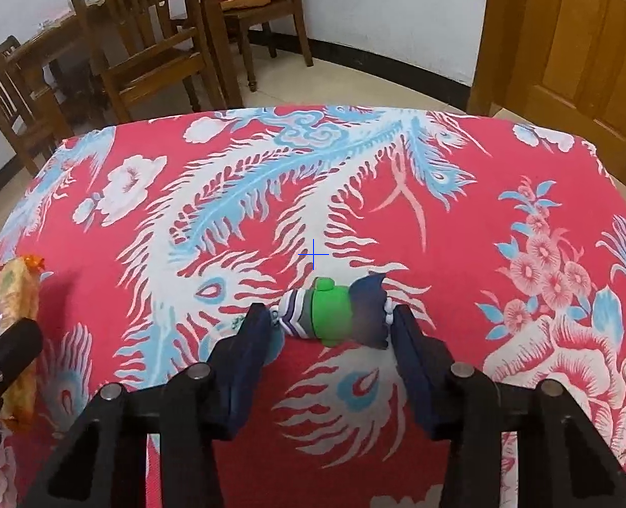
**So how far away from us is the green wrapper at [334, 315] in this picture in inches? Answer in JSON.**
{"answer_in": 4.6}

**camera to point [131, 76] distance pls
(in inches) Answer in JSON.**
{"answer_in": 29.5}

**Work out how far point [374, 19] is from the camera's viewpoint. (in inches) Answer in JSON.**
{"answer_in": 45.3}

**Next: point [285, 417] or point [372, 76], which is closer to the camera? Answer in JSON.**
{"answer": "point [285, 417]"}

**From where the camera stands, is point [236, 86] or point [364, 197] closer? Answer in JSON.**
{"answer": "point [364, 197]"}

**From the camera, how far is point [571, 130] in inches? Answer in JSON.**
{"answer_in": 36.4}

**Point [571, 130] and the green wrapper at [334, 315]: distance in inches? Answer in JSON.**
{"answer_in": 58.3}

